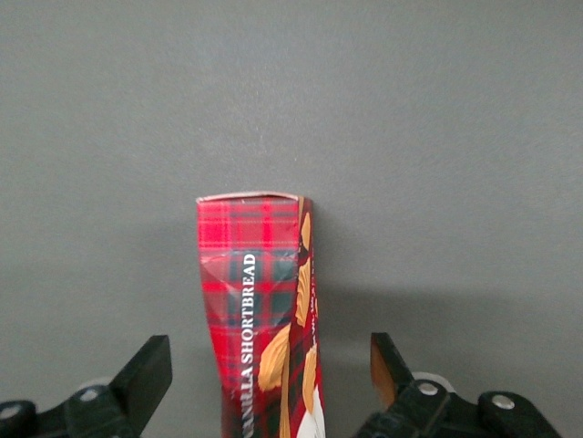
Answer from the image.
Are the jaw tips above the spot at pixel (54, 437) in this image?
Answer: yes
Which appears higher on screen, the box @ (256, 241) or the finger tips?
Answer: the box @ (256, 241)
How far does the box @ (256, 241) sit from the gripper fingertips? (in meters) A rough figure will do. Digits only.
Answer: 0.06
